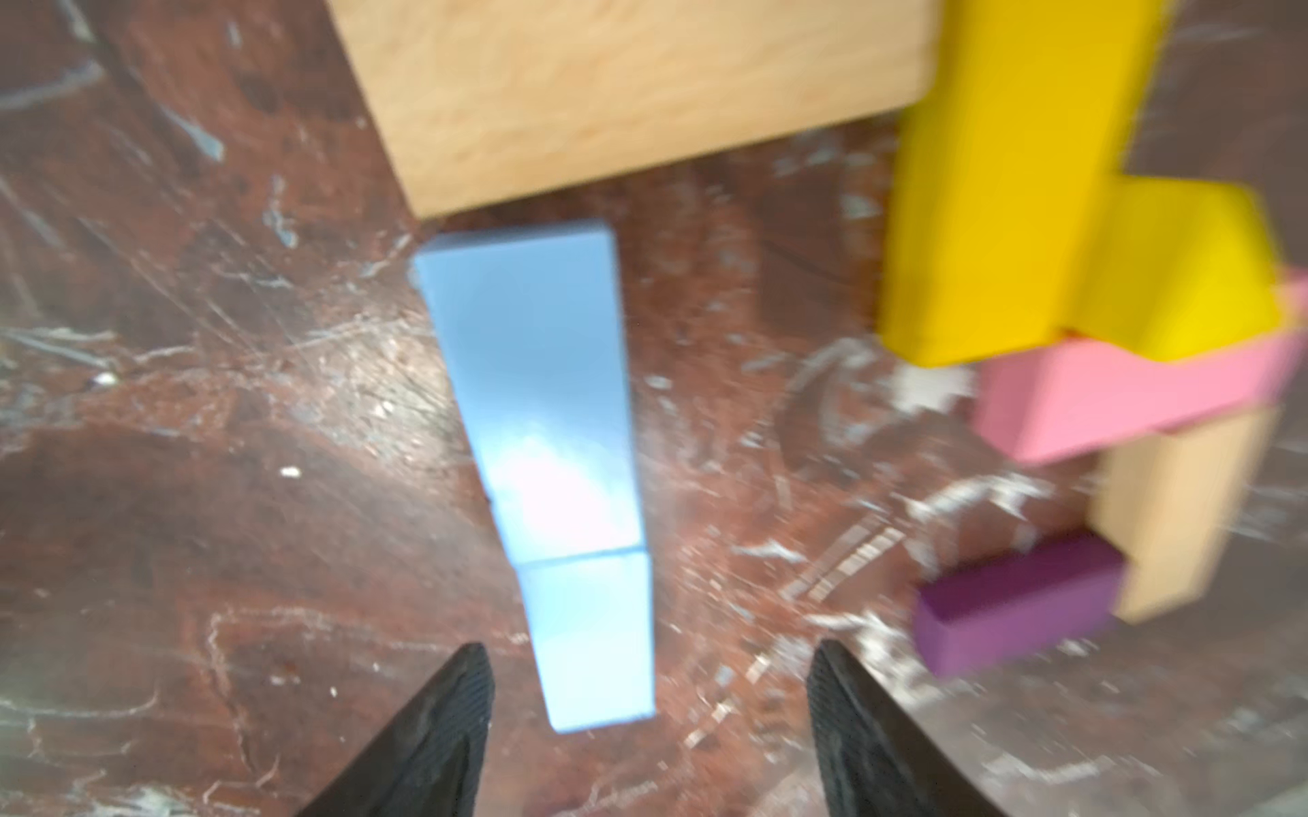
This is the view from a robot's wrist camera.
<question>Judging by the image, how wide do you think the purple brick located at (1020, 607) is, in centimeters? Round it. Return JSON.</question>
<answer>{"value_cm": 3}</answer>
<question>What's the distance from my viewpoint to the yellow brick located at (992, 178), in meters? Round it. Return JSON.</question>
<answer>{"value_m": 0.07}</answer>
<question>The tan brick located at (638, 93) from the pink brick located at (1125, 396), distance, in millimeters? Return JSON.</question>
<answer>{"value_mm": 118}</answer>
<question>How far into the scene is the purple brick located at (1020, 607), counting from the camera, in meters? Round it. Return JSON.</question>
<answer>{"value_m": 0.14}</answer>
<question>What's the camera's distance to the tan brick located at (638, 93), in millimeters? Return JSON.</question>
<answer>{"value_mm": 61}</answer>
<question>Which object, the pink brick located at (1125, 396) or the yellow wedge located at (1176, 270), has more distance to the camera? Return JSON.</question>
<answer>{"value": "pink brick"}</answer>
